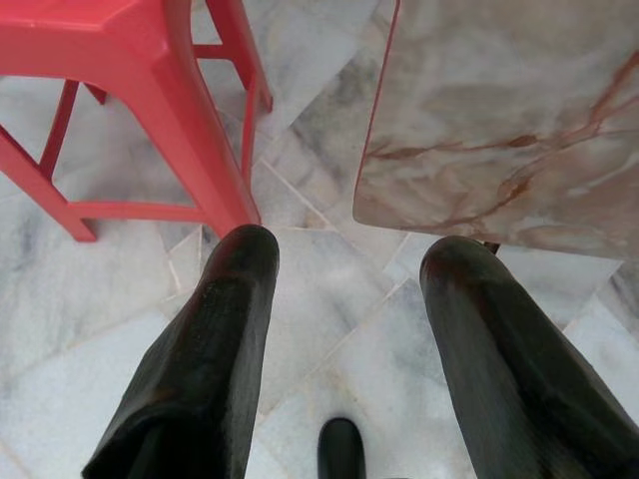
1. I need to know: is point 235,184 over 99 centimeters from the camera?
no
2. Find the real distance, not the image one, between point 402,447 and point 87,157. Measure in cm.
78.2 centimeters
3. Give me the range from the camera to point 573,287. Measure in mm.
717 millimeters
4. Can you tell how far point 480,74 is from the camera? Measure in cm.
25.1 centimeters
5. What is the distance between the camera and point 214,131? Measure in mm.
465 millimeters
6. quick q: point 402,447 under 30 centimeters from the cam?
no
